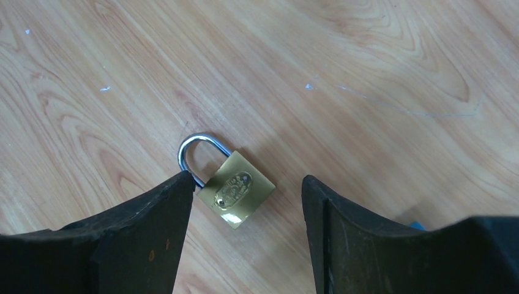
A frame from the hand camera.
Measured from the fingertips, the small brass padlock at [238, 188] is 8 mm away.
